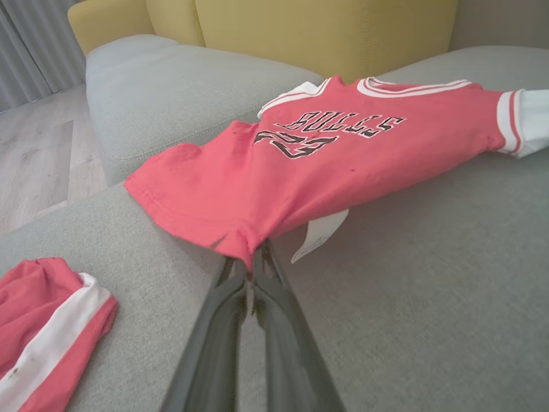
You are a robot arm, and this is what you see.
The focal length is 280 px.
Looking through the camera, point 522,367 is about 15.7 centimeters away.
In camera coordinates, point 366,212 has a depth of 24.3 centimeters.
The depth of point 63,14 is 261.3 centimeters.
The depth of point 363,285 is 19.5 centimeters.
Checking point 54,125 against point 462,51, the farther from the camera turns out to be point 54,125.
